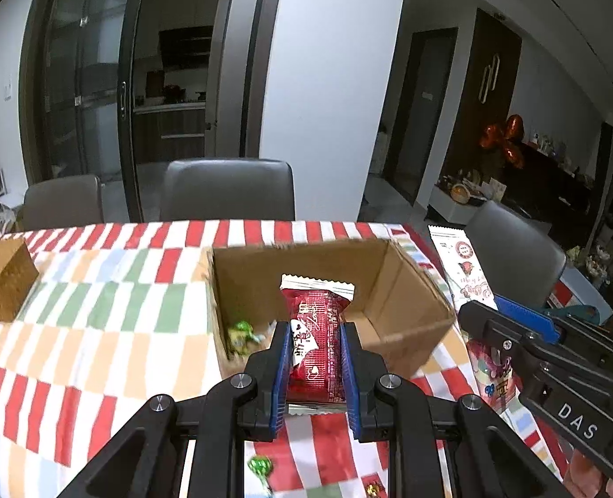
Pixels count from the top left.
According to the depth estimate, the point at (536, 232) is 60.8 cm from the camera.
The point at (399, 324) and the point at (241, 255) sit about 22.6 cm from each other.
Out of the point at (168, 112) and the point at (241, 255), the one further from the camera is the point at (168, 112).
